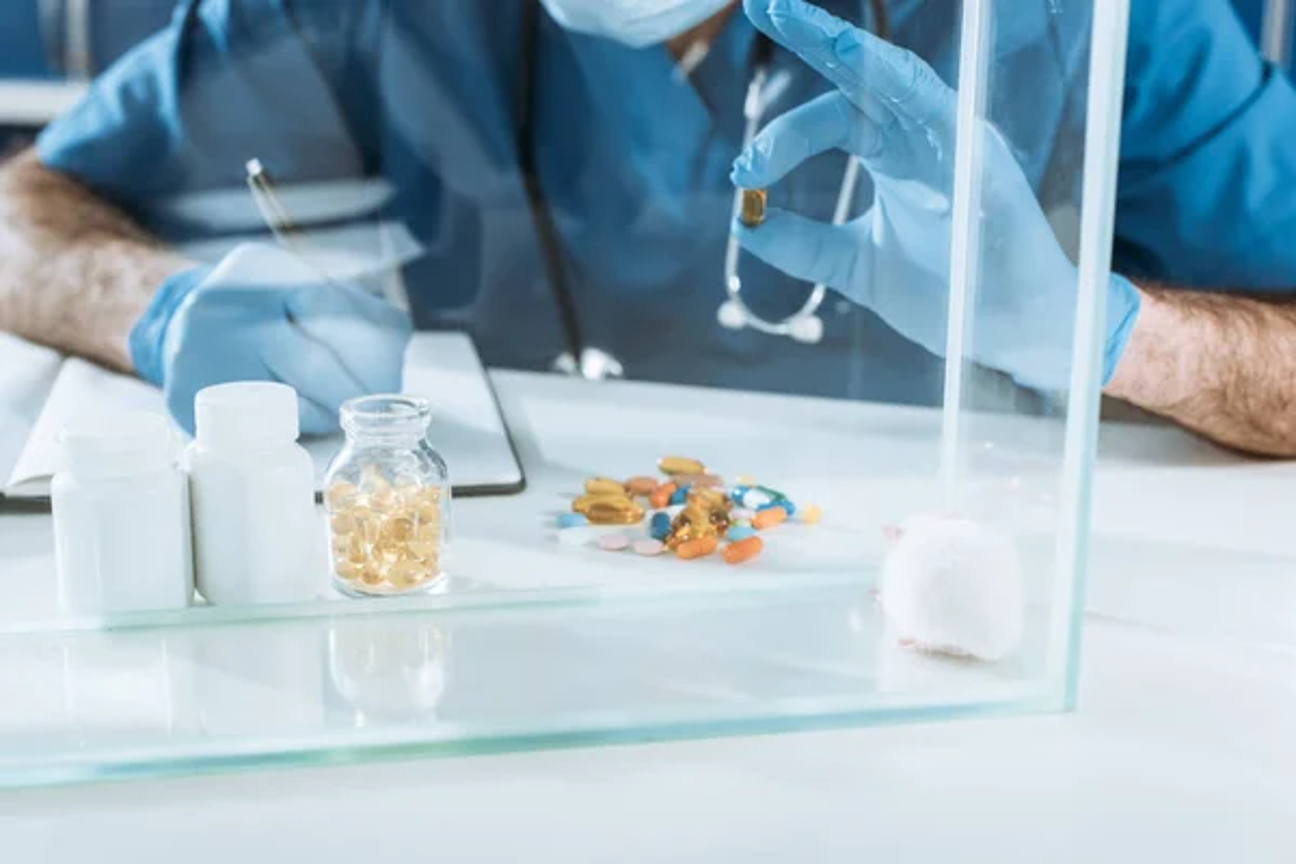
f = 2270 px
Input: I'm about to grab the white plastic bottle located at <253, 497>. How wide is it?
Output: I'd estimate 4.5 centimeters.
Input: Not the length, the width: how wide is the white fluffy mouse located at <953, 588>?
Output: Around 5.4 centimeters, I'd say.
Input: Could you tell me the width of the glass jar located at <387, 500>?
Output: 4.7 centimeters or so.
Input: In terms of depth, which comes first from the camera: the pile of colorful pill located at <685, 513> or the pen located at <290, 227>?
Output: The pile of colorful pill, by the look of it.
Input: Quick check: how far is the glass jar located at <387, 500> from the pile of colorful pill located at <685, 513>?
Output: About 13.6 centimeters.
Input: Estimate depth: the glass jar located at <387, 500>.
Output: I'd say 87.0 centimeters.
